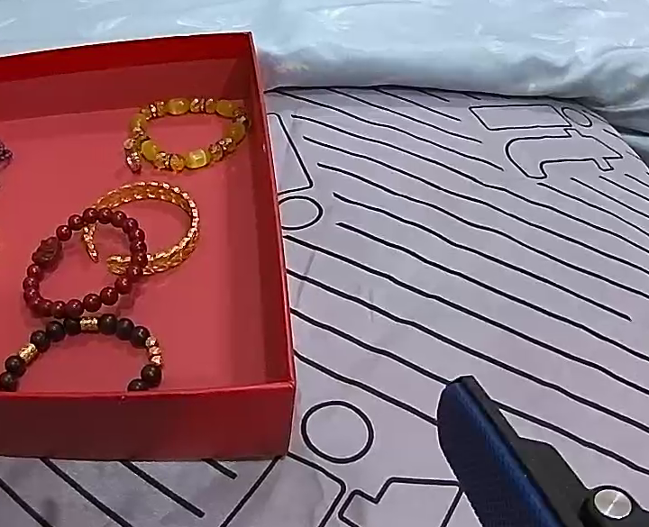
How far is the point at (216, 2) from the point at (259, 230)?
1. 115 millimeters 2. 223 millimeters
2
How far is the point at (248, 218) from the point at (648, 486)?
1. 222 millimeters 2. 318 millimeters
1
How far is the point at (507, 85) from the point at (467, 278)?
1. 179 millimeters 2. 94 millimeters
1
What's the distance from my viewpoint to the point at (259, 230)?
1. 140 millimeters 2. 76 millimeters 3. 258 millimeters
3
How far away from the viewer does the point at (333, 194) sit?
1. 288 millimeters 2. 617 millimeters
1
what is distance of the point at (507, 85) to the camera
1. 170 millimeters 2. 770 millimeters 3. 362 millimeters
3
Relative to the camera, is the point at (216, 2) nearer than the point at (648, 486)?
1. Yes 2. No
2
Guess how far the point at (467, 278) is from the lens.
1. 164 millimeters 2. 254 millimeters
2
